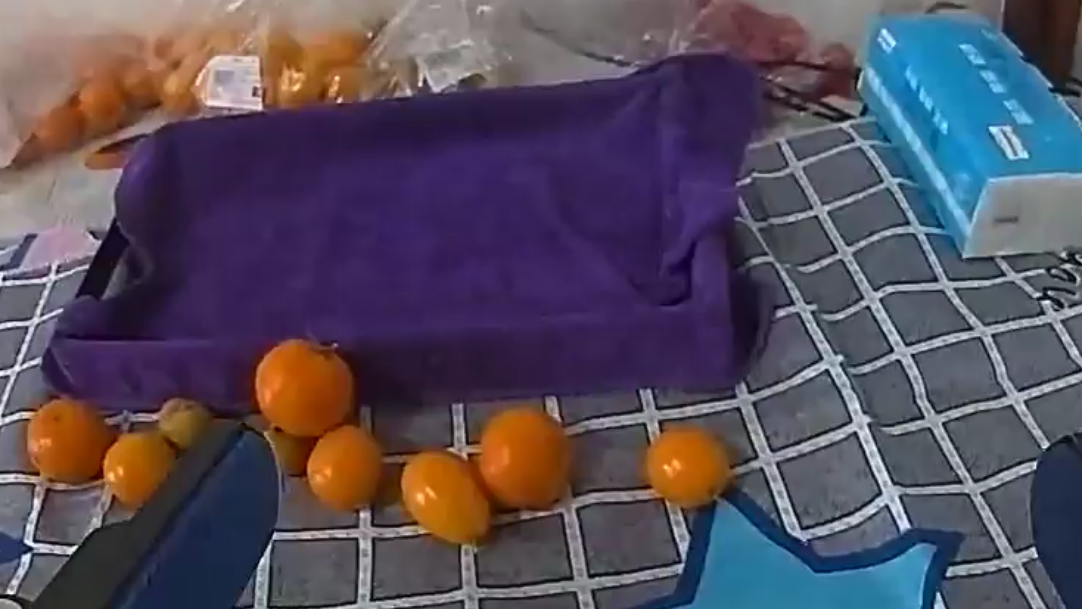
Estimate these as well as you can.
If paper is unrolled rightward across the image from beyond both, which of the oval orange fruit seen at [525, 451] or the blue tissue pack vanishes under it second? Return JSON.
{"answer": "the blue tissue pack"}
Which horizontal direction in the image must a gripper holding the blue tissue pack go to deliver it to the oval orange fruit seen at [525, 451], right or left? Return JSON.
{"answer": "left"}
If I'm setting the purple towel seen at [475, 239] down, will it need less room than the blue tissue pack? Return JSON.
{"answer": "no"}
